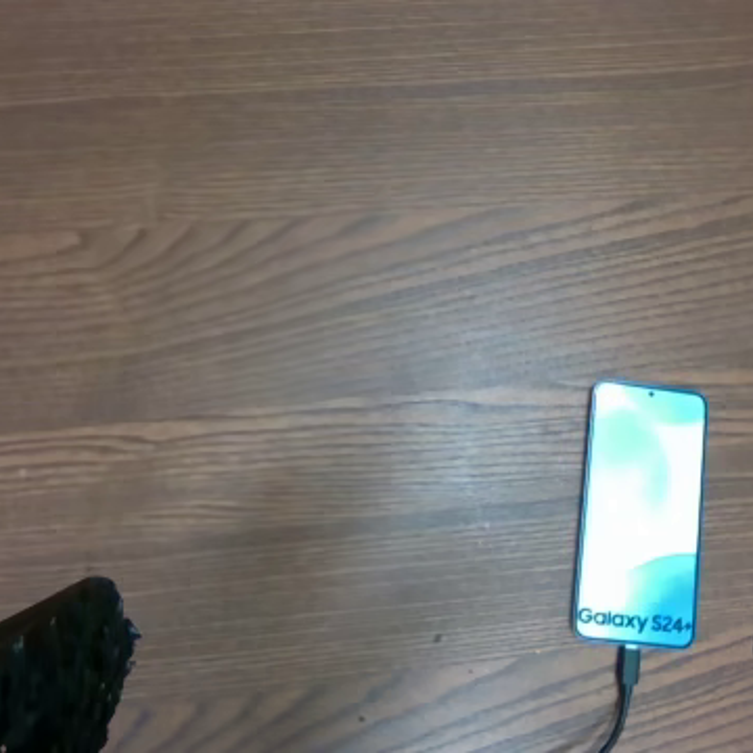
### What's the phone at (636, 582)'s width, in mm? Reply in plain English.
The width of the phone at (636, 582) is 74 mm.

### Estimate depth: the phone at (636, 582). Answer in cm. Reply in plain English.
The phone at (636, 582) appears at a camera distance of 41.3 cm.

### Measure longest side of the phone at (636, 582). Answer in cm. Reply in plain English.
In real life, the phone at (636, 582) is about 15.6 cm long.

